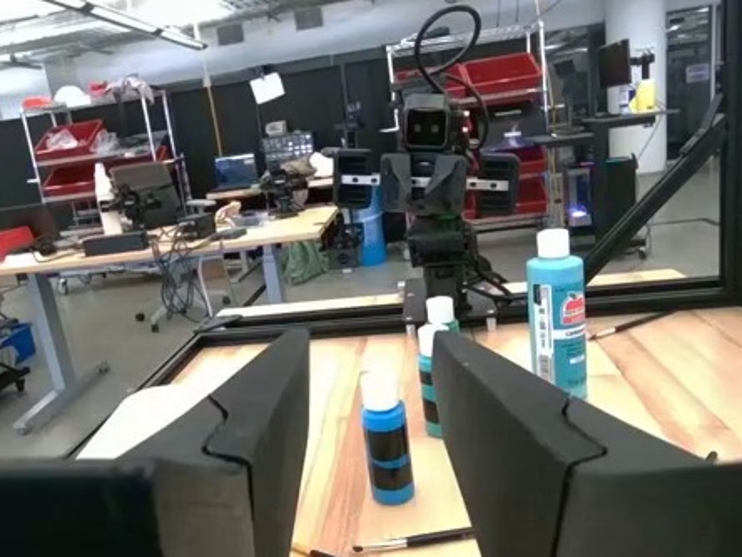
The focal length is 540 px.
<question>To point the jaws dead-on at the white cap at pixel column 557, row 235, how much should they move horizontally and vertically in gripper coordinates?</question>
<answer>right 18.1 cm; down 7.5 cm</answer>
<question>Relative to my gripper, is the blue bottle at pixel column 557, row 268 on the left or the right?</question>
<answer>right</answer>
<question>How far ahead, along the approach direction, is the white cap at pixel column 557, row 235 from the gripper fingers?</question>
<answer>33.4 cm</answer>
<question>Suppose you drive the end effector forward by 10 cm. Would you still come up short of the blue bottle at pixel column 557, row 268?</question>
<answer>yes</answer>
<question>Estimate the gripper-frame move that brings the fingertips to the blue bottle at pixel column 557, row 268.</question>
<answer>right 17.8 cm; down 9.8 cm; forward 31.7 cm</answer>
